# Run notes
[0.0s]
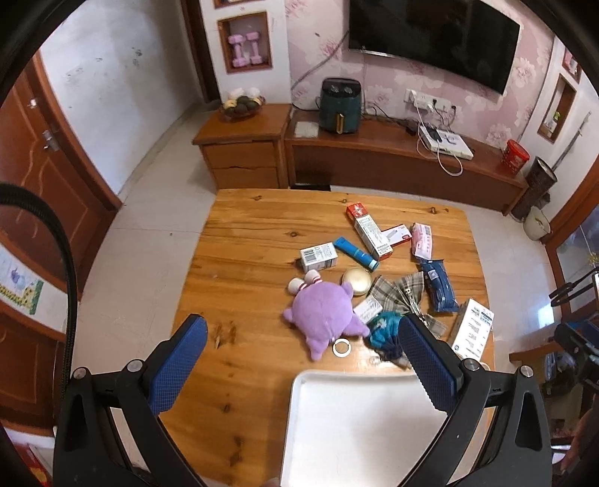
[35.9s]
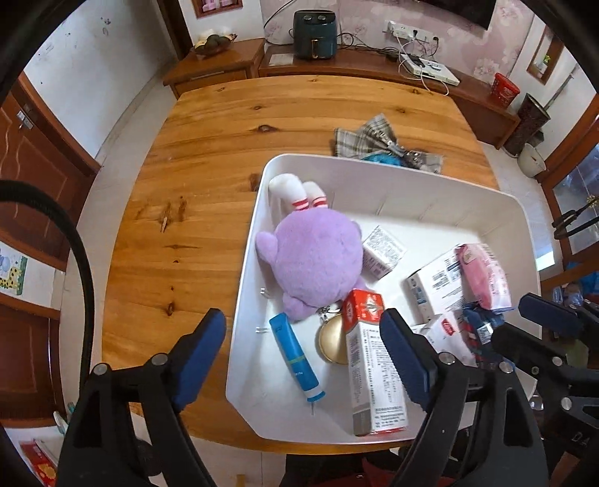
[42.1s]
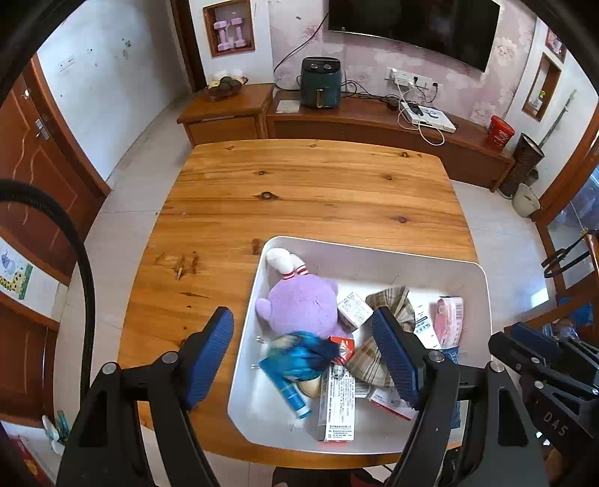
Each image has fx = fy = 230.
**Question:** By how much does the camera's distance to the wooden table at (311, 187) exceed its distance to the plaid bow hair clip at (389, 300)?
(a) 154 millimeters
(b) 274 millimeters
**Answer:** a

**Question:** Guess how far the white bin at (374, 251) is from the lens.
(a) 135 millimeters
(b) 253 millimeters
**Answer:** b

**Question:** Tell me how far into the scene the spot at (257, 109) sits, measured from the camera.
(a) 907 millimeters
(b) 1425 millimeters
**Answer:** a

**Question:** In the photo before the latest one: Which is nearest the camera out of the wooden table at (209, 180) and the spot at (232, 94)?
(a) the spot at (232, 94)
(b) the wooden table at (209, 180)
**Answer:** b

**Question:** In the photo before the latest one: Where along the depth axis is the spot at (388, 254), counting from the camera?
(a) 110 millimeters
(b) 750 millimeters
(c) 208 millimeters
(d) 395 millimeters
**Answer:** c

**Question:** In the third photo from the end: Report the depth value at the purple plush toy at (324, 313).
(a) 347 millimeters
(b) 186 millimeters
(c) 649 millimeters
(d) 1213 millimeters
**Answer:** a

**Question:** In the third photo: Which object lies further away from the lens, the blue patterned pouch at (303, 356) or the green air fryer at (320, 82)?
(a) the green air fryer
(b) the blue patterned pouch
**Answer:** a

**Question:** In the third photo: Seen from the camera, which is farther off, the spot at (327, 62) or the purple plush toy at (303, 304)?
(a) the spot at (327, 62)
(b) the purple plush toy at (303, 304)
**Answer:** a

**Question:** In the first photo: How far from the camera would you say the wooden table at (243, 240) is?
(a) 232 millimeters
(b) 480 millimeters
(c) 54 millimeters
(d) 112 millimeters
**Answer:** b

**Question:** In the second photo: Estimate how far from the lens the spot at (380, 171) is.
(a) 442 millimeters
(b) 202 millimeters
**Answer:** b

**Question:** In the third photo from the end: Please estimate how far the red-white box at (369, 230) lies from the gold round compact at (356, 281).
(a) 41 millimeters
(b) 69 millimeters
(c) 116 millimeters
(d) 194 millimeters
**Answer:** c

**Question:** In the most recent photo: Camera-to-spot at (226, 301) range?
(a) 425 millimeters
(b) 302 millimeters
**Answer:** b

